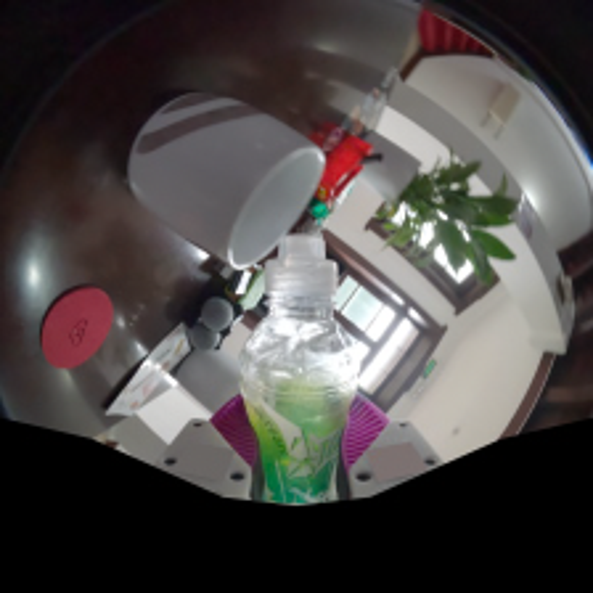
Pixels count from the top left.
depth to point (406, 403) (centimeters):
343.6
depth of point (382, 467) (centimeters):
6.2
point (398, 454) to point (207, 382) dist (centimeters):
27.8
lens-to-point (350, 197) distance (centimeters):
362.1
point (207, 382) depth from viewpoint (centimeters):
28.6
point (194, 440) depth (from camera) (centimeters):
7.6
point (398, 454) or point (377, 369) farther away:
point (377, 369)
